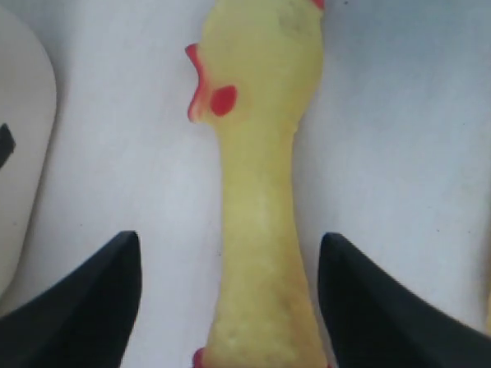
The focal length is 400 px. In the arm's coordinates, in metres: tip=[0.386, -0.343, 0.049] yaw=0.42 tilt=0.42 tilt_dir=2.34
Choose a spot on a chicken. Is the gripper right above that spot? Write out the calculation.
Chicken: at (256, 57)
Where the gripper would land: (237, 251)
Offset right in the picture ≈ 0.005 m
Offset up in the picture ≈ 0.066 m
Picture right, in the arm's axes = (cos(yaw), sin(yaw)) = (cos(0.42), sin(0.42)) = (0.913, 0.408)
Picture up, in the arm's axes = (-sin(yaw), cos(yaw)) = (-0.408, 0.913)
Move = offset right · picture right + offset up · picture up = 0.005 · (0.913, 0.408) + 0.066 · (-0.408, 0.913) = (-0.022, 0.062) m
New position = tip + move = (0.386, -0.343) + (-0.022, 0.062) = (0.364, -0.281) m
Distance to move = √((-0.022)² + 0.062²) = 0.066 m
Lined up (within 0.02 m)? 0.066 ≥ 0.02, so no
